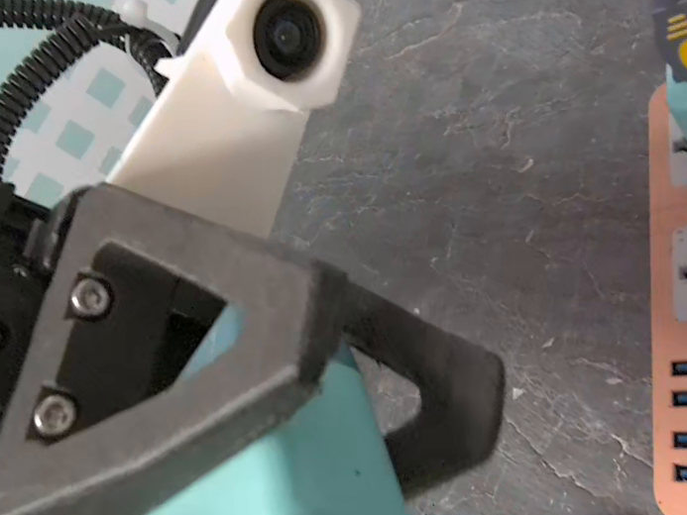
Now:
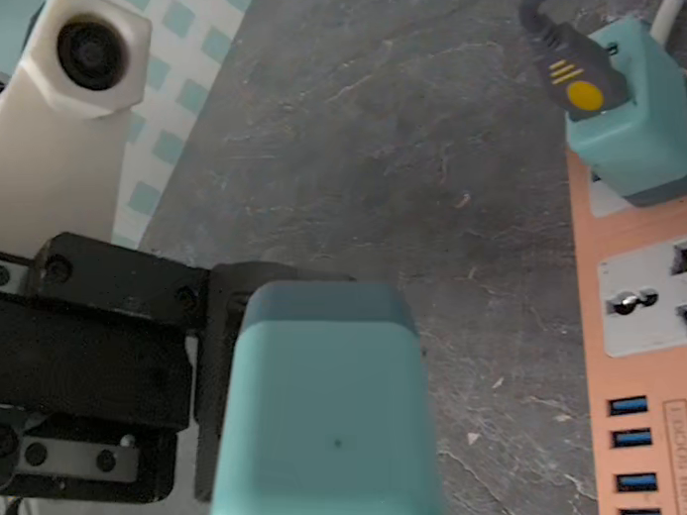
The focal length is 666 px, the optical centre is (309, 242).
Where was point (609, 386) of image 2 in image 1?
[674, 348]
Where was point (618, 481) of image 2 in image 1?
[675, 438]
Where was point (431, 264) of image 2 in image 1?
[487, 225]
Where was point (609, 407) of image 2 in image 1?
[672, 368]
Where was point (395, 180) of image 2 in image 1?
[455, 141]
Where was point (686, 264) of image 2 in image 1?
out of view
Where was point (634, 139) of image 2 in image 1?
out of view
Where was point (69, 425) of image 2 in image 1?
moved
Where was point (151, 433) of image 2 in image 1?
moved
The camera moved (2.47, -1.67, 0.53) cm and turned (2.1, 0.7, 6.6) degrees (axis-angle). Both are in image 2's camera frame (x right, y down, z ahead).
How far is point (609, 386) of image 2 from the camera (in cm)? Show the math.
Same point in image 1: (674, 348)
Lens distortion: small, but non-square pixels can throw off triangulation
Depth ≈ 21.9 cm
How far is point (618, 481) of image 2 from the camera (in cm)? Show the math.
Same point in image 1: (675, 438)
Lens distortion: small, but non-square pixels can throw off triangulation
Depth ≈ 20.7 cm
